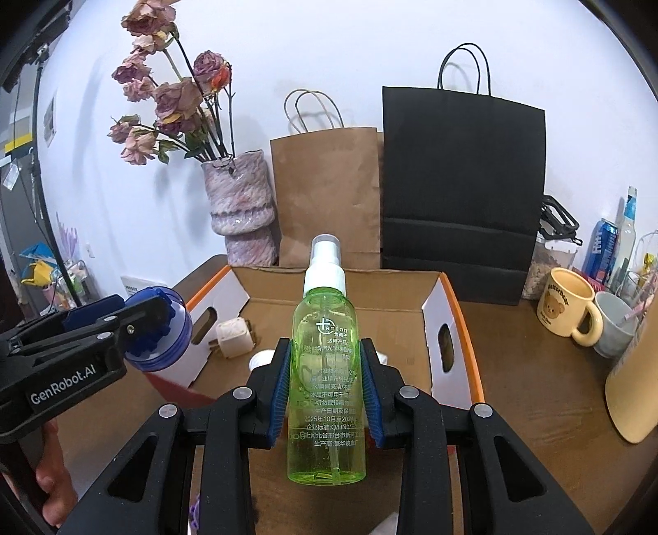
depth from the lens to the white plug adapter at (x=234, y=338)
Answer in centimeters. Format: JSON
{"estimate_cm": 29.5}
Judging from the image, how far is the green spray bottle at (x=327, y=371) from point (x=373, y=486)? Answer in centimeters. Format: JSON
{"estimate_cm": 16.3}
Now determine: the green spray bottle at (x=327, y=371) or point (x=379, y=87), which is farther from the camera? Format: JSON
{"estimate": "point (x=379, y=87)"}
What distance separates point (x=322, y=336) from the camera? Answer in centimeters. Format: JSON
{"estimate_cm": 10.1}
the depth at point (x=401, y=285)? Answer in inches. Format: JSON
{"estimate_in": 13.5}
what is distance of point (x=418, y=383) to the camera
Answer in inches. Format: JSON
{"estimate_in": 9.9}
